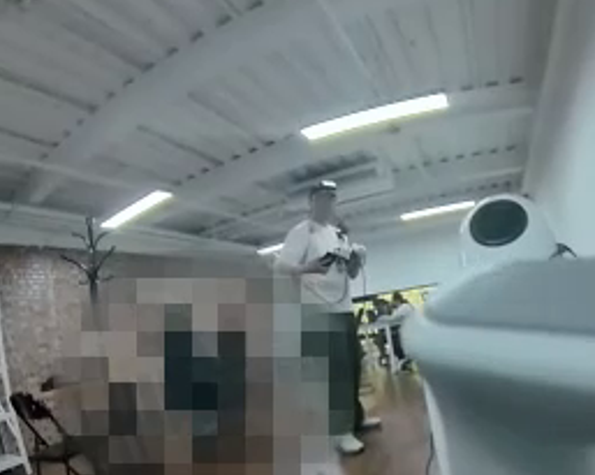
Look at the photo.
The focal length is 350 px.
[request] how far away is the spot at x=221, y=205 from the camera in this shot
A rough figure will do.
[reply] 557 centimetres.
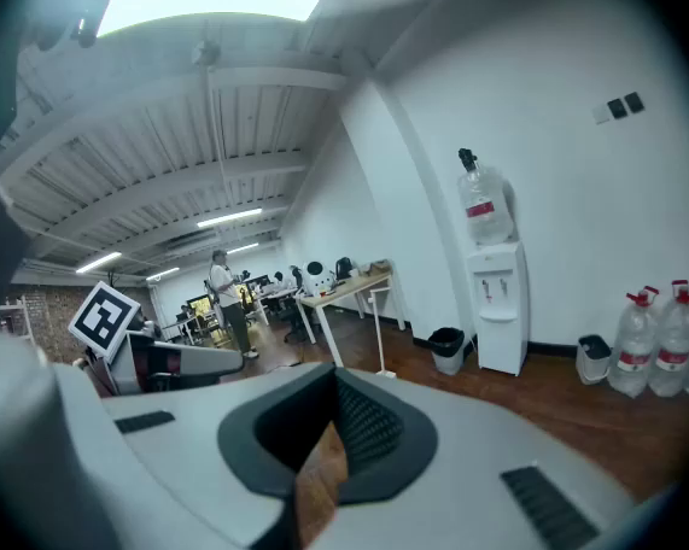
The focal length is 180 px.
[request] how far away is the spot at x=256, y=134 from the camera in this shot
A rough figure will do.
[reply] 190 centimetres.
